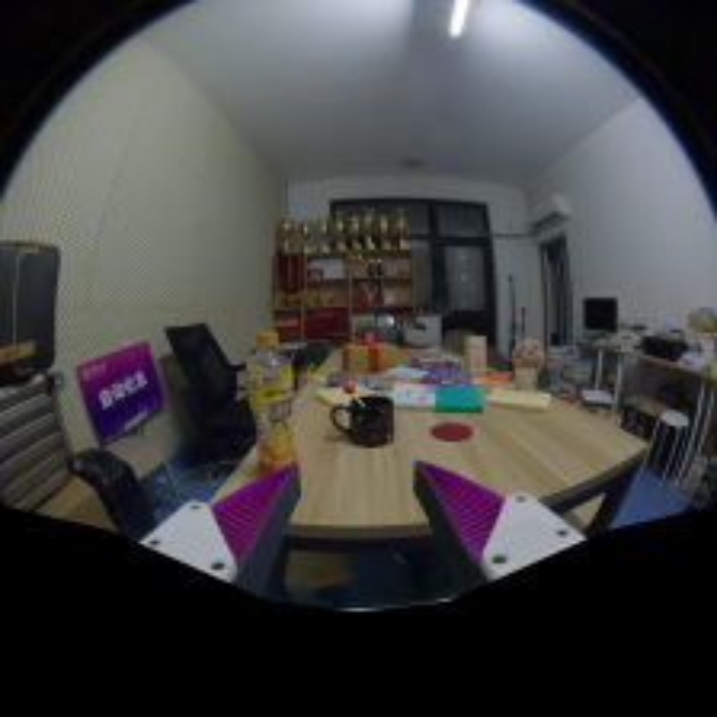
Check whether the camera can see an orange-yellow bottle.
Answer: Yep.
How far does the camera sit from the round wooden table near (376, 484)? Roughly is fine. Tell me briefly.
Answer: About 0.4 metres.
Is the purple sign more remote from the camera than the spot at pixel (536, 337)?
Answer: Nope.
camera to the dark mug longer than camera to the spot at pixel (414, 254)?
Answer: Nope.
